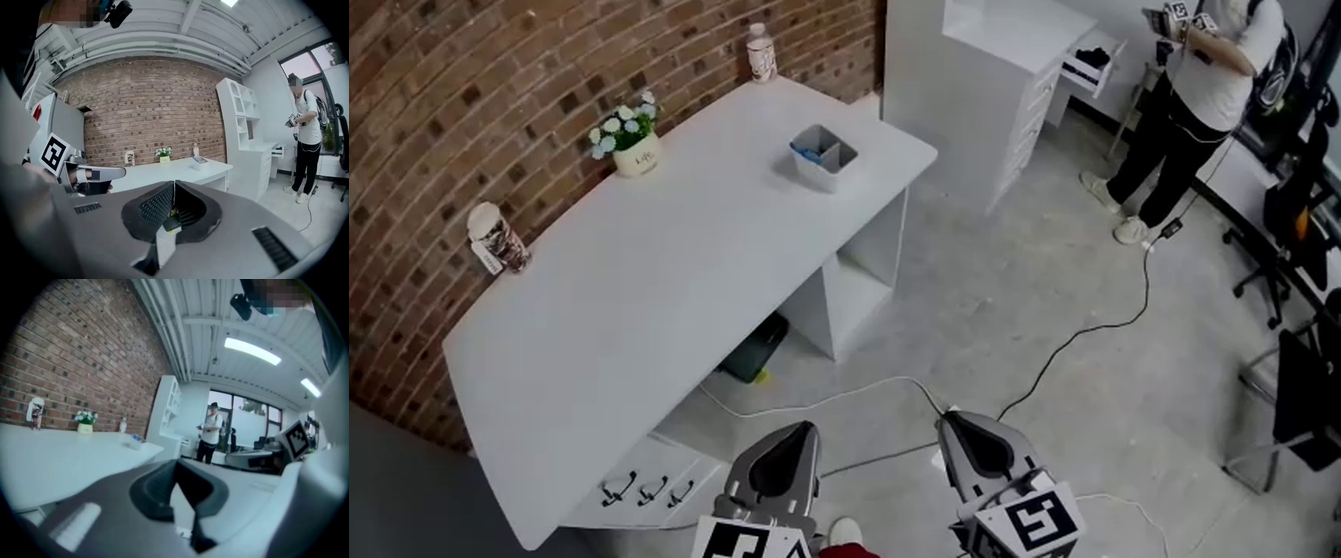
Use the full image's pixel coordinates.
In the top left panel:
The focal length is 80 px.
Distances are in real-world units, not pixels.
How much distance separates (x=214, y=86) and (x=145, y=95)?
125.4 centimetres

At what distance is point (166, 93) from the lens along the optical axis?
1.079m

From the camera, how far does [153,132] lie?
102.5 cm

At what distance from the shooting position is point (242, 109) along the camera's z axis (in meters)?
1.079

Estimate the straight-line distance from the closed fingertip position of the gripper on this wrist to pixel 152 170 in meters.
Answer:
0.691

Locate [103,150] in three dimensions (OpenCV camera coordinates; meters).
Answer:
(-0.915, 0.140, 0.850)

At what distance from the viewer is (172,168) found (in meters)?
0.743

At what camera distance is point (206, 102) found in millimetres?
1250

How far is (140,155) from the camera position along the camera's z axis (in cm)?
97.5

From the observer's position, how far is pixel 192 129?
116.5 cm

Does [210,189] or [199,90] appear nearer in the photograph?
[210,189]

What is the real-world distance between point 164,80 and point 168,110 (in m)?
0.489

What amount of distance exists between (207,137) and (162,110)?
78.1 centimetres

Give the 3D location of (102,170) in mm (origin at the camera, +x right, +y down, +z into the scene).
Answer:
(-146, 61, 127)

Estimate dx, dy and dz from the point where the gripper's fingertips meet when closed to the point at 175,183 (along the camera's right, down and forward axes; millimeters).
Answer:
(7, 3, -5)

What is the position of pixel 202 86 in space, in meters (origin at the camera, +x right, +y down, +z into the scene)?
(0.461, -0.921, 1.243)

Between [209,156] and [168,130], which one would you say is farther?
[209,156]

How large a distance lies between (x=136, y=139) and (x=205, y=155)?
1010 millimetres

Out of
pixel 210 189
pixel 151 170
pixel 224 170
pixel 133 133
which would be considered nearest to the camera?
pixel 210 189

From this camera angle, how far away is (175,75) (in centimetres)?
112.6

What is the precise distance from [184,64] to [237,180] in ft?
7.179

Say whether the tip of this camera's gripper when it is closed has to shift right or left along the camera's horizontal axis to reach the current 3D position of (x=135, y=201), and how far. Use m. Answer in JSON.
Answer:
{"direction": "left", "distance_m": 0.026}

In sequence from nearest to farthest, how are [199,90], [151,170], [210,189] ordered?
[210,189], [151,170], [199,90]

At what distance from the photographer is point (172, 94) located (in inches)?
43.35

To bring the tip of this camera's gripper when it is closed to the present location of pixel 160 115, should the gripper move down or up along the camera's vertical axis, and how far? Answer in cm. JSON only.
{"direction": "up", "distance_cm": 37.5}

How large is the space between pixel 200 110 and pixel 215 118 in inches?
12.43

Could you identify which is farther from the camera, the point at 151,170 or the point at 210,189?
the point at 151,170
